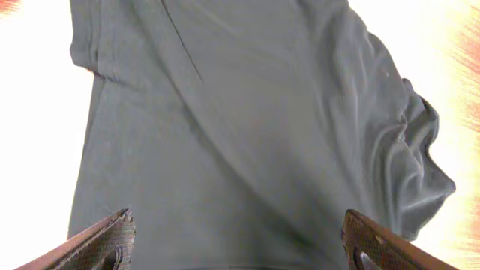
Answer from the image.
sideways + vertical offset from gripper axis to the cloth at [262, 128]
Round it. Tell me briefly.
It's 3 cm right and 7 cm down.
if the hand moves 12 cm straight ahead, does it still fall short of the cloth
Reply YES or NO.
YES
